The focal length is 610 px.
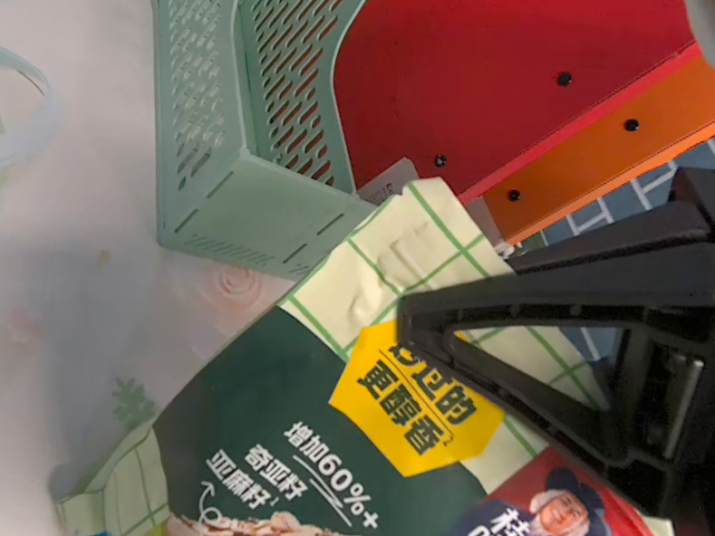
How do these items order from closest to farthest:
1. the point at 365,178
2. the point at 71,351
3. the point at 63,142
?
the point at 71,351
the point at 63,142
the point at 365,178

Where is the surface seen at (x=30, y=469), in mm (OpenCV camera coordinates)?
(-142, 80, 263)

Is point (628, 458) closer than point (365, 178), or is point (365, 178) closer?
point (628, 458)

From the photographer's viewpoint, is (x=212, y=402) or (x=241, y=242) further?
(x=241, y=242)

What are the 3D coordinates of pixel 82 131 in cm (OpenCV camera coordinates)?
(-16.6, -7.6, 35.0)

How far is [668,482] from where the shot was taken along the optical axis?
15.1cm

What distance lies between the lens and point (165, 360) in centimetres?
33.1

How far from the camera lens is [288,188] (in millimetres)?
336

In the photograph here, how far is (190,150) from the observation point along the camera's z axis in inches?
13.85

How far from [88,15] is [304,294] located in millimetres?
324

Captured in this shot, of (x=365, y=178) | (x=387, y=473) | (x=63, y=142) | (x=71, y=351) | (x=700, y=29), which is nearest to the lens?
(x=700, y=29)

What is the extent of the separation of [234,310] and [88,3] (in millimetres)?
225

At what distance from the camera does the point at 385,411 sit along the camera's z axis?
177mm

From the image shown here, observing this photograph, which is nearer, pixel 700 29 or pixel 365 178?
pixel 700 29

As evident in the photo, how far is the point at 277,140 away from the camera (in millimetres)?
432

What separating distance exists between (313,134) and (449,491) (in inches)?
10.70

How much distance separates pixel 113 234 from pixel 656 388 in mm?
283

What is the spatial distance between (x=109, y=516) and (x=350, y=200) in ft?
0.644

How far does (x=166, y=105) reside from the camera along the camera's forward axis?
0.389 m

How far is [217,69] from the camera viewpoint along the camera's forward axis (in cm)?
34.6

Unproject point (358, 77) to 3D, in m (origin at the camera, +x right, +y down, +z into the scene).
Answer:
(-0.001, -0.130, 0.434)

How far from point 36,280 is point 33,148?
0.076 metres

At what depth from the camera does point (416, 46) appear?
1.348 ft
